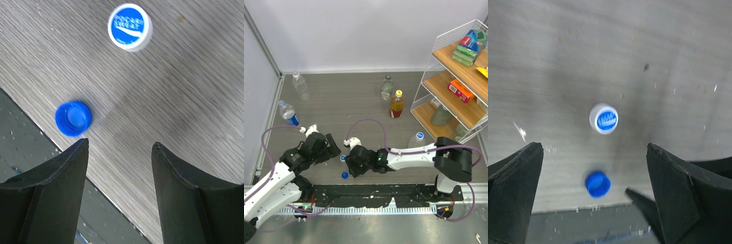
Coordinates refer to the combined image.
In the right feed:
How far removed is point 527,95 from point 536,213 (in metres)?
0.142

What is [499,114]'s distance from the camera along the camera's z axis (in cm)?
18.3

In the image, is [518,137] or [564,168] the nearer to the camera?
[518,137]

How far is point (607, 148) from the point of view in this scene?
251 millimetres

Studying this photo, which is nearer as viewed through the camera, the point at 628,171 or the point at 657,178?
the point at 657,178

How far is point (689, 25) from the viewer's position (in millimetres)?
253

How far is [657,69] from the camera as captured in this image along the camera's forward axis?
251 millimetres

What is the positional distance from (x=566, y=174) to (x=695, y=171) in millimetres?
174

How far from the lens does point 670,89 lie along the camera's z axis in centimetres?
27.0

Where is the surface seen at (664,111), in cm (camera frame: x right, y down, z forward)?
(7.4, -1.5, 27.6)

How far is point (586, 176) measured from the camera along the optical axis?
0.248 metres

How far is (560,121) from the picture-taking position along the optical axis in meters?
0.213

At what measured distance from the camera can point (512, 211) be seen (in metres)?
0.093

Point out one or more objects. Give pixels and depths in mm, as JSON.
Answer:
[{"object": "white-and-blue cap", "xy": [603, 118], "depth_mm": 219}, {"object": "blue cap", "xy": [597, 183], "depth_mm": 253}, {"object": "table", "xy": [497, 61], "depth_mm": 170}]

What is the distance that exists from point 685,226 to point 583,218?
0.685 feet

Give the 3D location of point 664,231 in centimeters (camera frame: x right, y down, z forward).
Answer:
(3.1, 6.2, 11.4)

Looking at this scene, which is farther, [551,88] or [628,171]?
[628,171]

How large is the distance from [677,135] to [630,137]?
0.084 m
